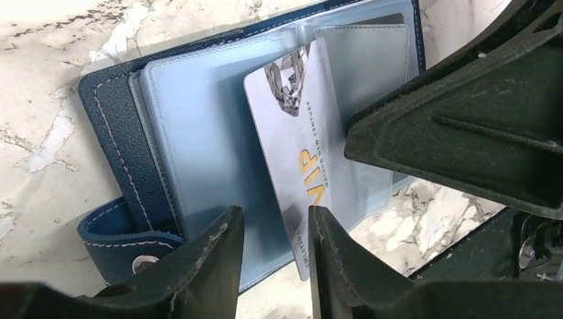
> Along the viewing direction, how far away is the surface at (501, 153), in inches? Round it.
6 in
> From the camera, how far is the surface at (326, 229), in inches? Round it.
4 in
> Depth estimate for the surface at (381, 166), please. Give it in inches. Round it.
6 in
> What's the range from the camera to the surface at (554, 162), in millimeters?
138 mm
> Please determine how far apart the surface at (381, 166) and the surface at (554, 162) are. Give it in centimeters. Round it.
6 cm
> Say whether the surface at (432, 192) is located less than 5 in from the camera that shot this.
no
